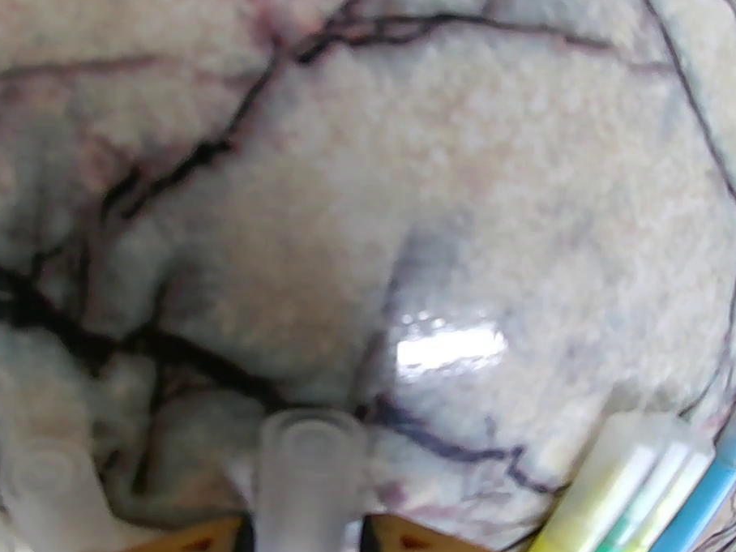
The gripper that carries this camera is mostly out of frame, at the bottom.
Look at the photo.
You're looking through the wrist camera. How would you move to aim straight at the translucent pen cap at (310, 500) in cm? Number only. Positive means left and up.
[-0.5, 1.5]

